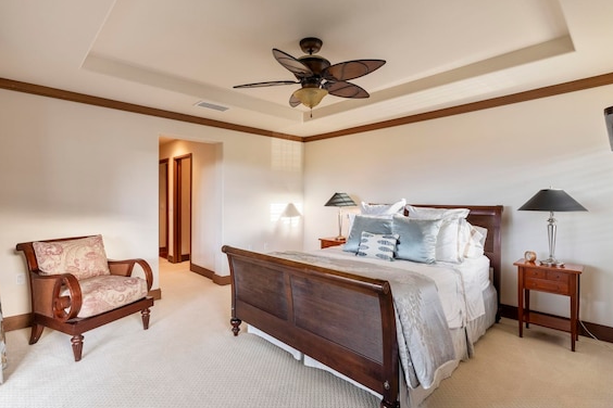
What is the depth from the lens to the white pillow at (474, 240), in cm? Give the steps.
Edge pixels: (477, 226), (474, 258)
Real size parallel to the image plane ≈ 34.3 cm
Apparent size = sqrt((477 - 474)^2 + (258 - 226)^2) = 32 px
Focal length ≈ 340 px
Distance from the camera = focal length * real size / apparent size = 340 * 34.3 / 32 = 364.4 cm
